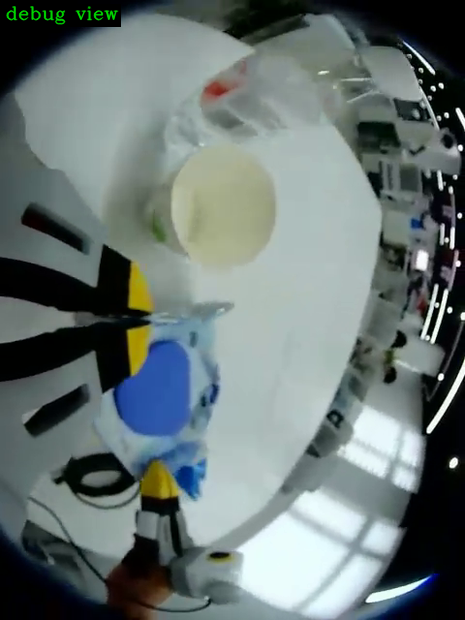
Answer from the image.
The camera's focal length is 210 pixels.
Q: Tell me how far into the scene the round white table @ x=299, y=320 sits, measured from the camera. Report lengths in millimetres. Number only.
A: 352
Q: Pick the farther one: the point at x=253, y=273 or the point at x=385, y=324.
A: point at x=385, y=324
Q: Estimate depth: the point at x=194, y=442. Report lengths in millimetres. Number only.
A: 206
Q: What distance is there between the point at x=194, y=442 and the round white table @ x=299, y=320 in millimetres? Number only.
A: 259
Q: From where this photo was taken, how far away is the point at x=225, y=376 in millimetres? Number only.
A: 261
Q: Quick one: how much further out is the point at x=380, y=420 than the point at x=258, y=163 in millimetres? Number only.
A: 2920
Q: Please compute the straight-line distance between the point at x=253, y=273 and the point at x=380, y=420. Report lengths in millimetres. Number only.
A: 4529
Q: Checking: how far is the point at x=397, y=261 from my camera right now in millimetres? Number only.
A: 3095
